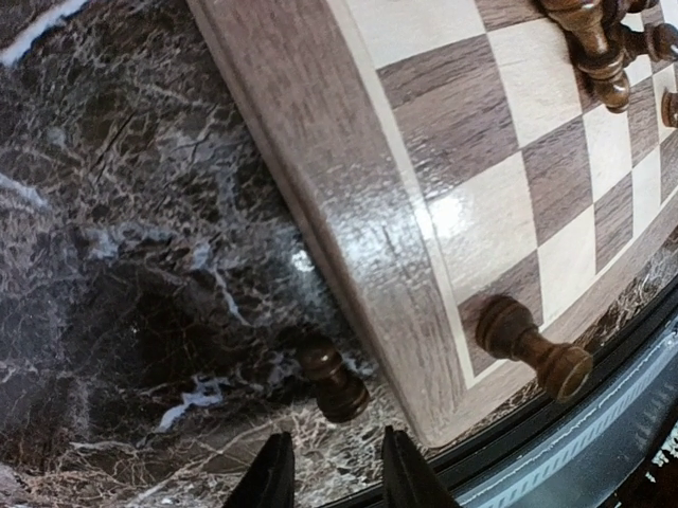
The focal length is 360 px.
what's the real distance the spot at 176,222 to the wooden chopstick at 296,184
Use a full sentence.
I'd need a view that shows the wooden chopstick, and this one doesn't.
